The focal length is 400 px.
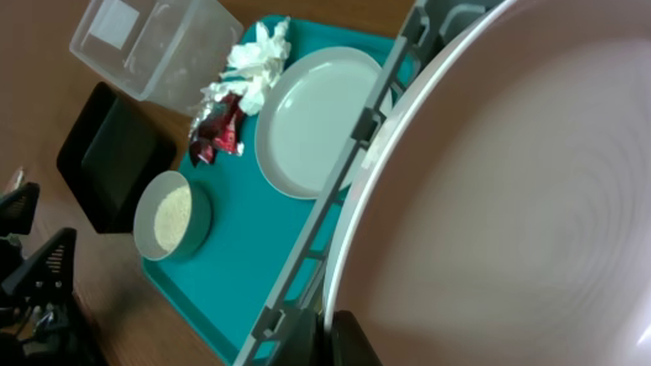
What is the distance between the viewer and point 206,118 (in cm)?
52.8

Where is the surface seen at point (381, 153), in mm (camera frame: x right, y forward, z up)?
(12, 86, 6)

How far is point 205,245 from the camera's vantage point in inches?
21.22

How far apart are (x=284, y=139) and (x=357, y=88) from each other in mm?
112

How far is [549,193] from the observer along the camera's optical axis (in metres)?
0.144

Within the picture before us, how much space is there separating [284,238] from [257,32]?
28.8cm

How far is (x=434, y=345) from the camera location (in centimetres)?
13.4

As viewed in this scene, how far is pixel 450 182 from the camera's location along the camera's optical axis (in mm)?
122

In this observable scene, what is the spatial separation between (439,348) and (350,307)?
0.157ft

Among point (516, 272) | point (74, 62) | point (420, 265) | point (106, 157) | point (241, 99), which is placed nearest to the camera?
point (420, 265)

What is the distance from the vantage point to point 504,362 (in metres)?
0.151

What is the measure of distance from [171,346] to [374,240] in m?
0.516

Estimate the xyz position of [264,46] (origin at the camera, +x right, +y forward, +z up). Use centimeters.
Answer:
(-7.6, 50.4, 17.2)

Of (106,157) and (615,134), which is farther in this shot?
(106,157)

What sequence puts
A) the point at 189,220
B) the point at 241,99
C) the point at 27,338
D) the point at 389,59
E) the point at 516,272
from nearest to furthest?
the point at 516,272 < the point at 389,59 < the point at 189,220 < the point at 241,99 < the point at 27,338

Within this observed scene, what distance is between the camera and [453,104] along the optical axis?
0.358ft

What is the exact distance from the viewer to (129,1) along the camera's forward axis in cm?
74.2

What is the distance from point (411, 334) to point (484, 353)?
3.9cm

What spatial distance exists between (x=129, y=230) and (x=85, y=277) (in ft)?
0.463

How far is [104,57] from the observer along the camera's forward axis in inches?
29.58

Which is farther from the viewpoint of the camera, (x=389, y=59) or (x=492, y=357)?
(x=389, y=59)

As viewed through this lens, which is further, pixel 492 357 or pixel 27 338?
pixel 27 338

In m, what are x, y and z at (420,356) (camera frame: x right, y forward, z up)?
(0.031, 0.130, -0.057)
